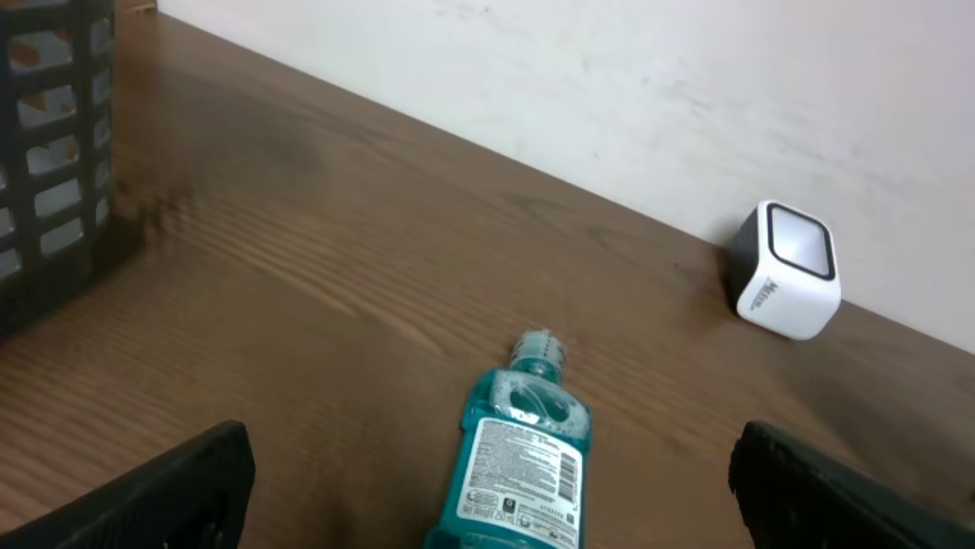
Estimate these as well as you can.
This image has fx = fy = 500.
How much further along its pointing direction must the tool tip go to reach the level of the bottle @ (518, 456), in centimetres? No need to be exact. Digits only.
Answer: 10
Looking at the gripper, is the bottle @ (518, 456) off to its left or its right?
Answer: right
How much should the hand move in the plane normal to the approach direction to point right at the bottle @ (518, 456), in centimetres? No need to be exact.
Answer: 1 to the right / 11 down
